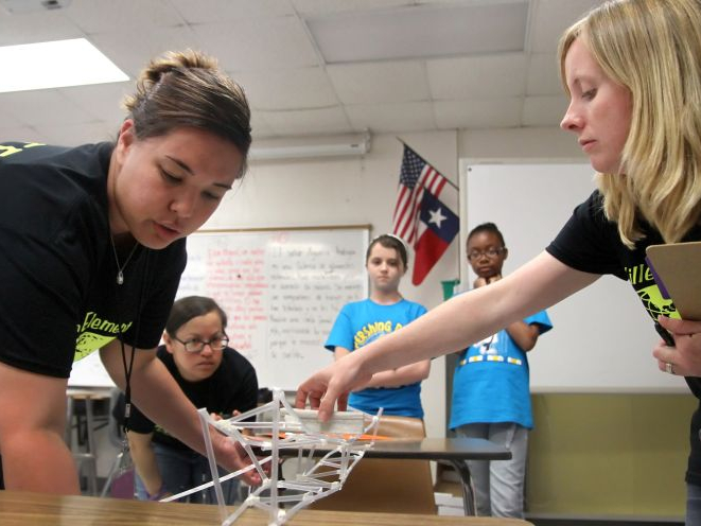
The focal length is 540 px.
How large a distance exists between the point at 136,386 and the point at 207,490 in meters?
1.12

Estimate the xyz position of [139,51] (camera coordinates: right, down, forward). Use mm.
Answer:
(-1228, -1233, 3181)

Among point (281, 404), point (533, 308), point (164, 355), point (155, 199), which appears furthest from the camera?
point (164, 355)

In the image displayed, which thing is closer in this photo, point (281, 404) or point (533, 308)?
point (281, 404)

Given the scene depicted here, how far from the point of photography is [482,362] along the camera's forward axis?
2573mm

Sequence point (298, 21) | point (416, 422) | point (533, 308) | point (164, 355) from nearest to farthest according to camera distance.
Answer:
1. point (533, 308)
2. point (416, 422)
3. point (164, 355)
4. point (298, 21)

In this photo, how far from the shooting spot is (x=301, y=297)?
4.13m

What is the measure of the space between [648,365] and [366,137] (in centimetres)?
249

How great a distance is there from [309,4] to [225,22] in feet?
1.61

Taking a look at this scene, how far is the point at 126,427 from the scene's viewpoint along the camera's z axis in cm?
100

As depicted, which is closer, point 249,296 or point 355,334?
point 355,334

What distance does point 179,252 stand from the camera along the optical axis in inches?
43.9

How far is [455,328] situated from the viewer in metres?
1.00

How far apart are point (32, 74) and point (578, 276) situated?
3650 millimetres

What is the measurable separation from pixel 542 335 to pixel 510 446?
946 millimetres

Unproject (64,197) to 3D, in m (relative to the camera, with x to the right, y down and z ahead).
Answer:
(-0.40, -0.09, 0.76)

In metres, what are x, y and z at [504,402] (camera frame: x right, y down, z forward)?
(0.71, 0.64, 2.46)

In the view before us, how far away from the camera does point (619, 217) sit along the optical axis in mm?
853

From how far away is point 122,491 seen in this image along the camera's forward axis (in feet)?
3.95

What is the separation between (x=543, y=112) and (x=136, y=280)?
3.48 m

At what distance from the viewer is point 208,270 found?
4.34m

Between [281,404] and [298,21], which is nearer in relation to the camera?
[281,404]

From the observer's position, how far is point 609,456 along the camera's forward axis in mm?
3056
